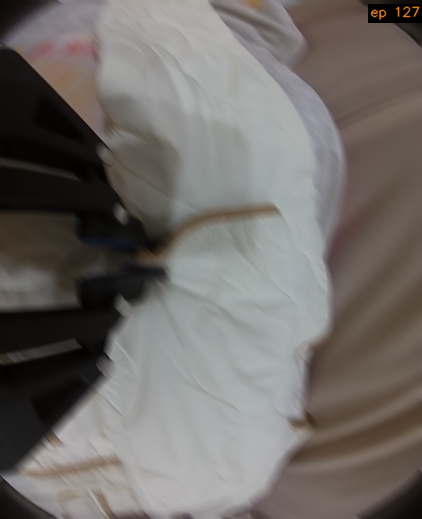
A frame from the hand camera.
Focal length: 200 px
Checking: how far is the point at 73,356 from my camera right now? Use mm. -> Roughly 55 mm.
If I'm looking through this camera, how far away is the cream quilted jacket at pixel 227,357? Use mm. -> Roughly 140 mm.
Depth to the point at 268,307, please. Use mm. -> Roughly 156 mm.
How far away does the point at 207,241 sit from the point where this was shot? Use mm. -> Roughly 130 mm.
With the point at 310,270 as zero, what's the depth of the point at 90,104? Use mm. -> Roughly -100 mm.
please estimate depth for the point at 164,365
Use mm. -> Roughly 119 mm.
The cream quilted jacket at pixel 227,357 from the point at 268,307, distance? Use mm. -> Roughly 52 mm.
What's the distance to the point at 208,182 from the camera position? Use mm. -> Roughly 130 mm.
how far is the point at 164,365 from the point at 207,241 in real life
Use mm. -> Roughly 88 mm.
